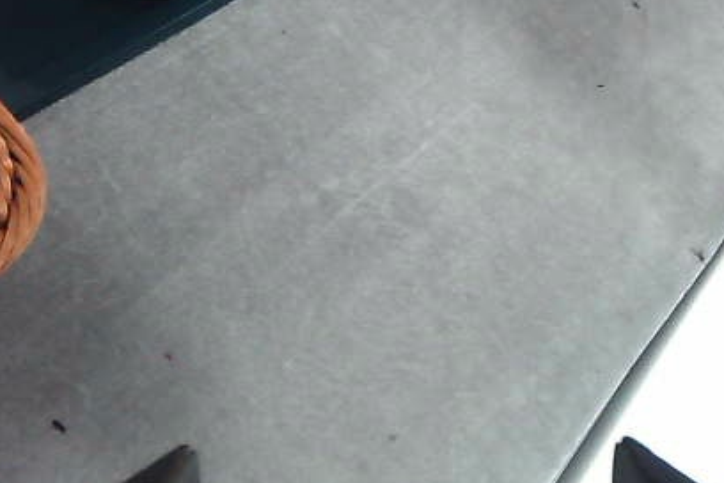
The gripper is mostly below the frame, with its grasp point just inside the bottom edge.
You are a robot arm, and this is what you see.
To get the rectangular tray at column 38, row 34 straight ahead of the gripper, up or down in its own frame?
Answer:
Up.
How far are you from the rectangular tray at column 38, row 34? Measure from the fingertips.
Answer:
273 millimeters.
